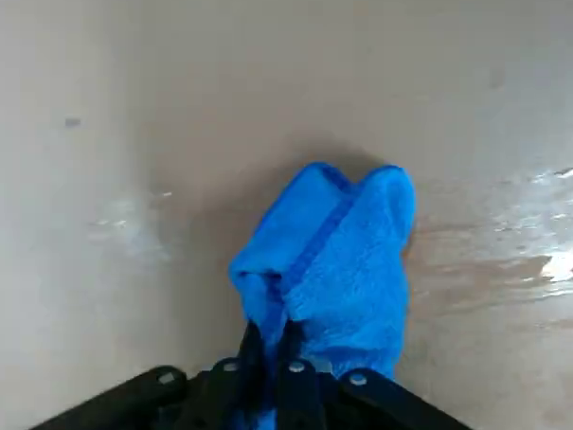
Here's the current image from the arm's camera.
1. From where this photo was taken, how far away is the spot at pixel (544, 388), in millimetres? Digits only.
199
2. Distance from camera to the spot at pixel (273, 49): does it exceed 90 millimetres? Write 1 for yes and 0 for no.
1
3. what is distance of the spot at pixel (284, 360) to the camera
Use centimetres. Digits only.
11.5
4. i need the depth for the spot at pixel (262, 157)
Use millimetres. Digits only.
154
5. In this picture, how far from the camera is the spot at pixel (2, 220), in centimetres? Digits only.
16.0
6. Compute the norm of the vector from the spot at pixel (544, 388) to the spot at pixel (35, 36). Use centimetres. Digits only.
29.3
